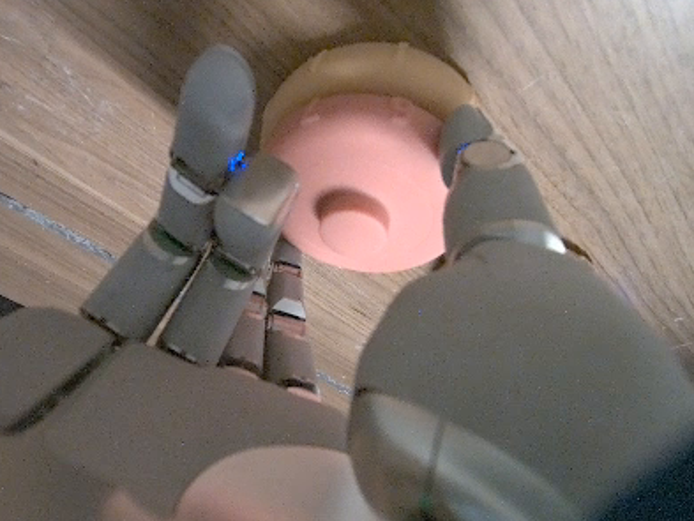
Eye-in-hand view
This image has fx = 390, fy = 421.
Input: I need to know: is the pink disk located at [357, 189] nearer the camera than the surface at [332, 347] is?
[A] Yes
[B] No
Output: [A]
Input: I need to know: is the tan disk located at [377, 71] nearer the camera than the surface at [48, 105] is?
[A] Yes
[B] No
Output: [A]
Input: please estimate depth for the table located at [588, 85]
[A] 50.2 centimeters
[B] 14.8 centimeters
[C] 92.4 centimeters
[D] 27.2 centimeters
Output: [B]
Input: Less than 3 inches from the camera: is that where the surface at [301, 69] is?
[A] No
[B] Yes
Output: [A]
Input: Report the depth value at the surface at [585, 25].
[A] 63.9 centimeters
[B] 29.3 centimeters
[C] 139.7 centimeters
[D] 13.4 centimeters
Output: [D]
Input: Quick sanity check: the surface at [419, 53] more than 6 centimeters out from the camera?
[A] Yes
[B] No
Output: [A]
